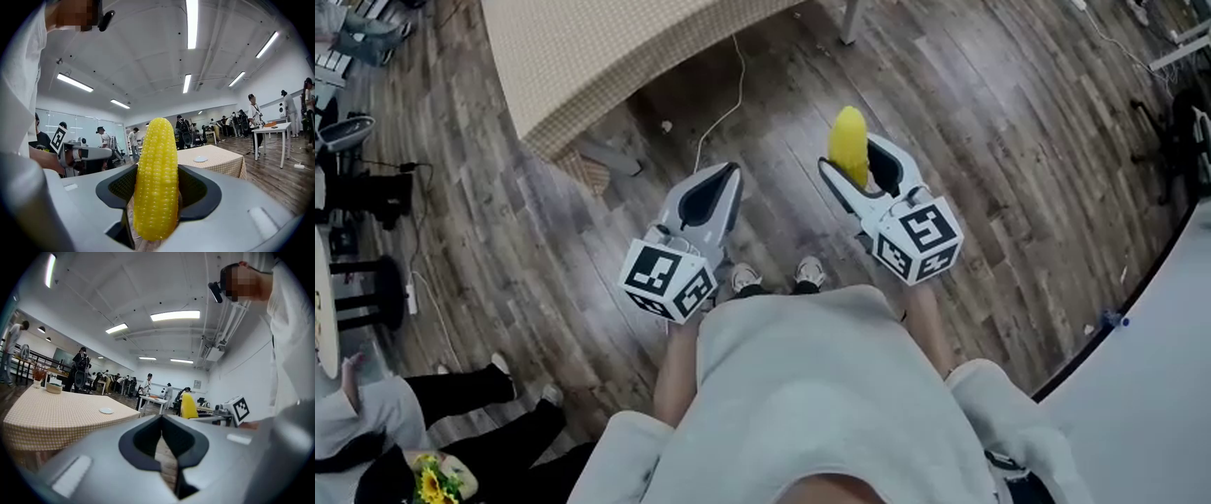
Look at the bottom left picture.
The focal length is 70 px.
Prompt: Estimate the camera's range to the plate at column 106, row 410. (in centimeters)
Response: Estimated at 65.6 cm.

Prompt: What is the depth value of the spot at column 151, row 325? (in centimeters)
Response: Depth: 274.9 cm.

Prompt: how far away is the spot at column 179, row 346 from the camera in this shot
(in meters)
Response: Close to 3.550 m.

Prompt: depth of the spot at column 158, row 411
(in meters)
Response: The camera is 3.518 m from the spot at column 158, row 411.

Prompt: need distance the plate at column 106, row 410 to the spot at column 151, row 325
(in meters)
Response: Estimated: 3.299 m.

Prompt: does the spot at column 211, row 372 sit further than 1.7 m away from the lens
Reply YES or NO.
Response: YES

